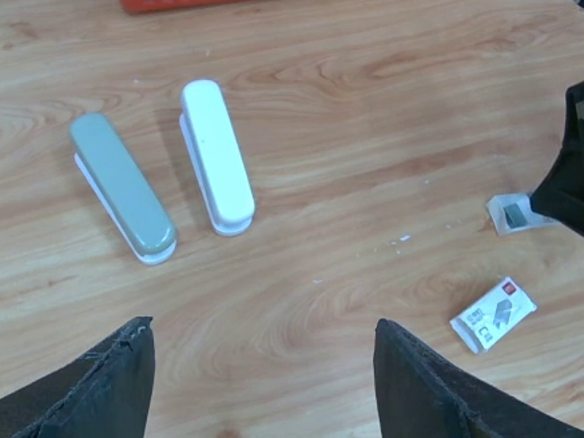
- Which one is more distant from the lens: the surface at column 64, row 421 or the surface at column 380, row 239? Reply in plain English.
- Of the surface at column 64, row 421 and the surface at column 380, row 239, the one sitting further away is the surface at column 380, row 239.
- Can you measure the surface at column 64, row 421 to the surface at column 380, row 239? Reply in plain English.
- The estimated distance from the surface at column 380, row 239 to the surface at column 64, row 421 is 14.8 in.
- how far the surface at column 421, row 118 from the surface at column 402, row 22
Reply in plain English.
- The direct distance between the surface at column 421, row 118 and the surface at column 402, row 22 works out to 3.9 in.
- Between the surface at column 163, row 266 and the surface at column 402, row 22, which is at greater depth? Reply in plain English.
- In terms of distance to the camera, between the surface at column 163, row 266 and the surface at column 402, row 22 the larger belongs to the surface at column 402, row 22.
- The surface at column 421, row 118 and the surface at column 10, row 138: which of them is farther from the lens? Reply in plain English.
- For the surface at column 421, row 118 versus the surface at column 10, row 138, the deeper object is the surface at column 421, row 118.
